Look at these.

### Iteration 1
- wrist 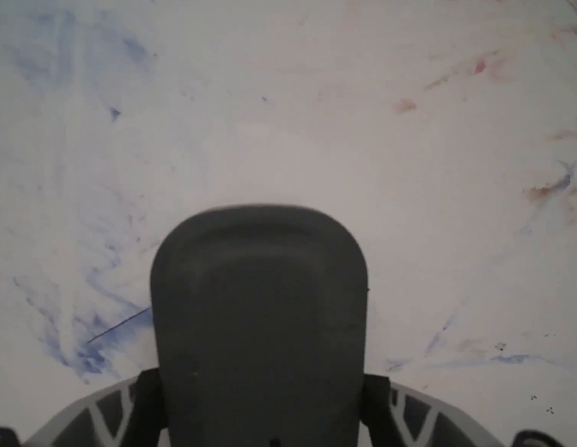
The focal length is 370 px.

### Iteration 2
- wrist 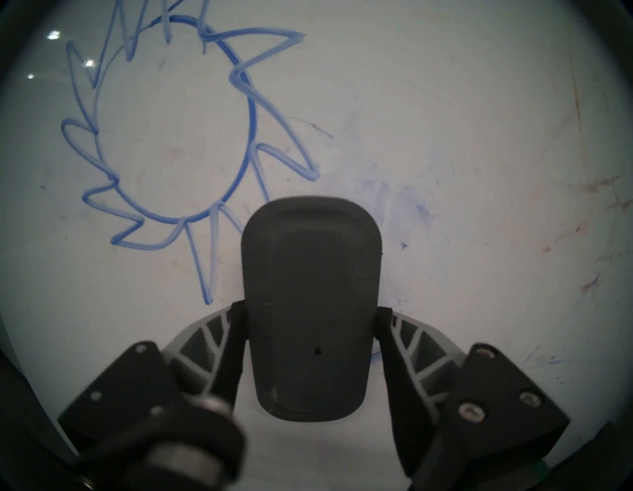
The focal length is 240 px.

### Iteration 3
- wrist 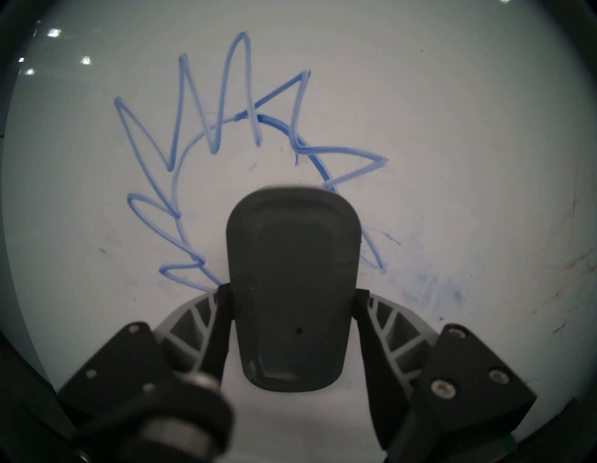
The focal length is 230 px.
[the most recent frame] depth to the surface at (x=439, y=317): 5 in
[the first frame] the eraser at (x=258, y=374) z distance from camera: 4 in
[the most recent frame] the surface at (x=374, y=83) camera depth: 4 in
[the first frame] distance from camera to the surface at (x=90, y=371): 5 in
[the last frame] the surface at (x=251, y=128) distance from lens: 4 in
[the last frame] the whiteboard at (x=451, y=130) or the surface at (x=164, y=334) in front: the surface at (x=164, y=334)
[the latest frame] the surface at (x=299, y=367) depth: 5 in
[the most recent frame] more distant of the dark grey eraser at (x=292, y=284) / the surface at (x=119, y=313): the surface at (x=119, y=313)
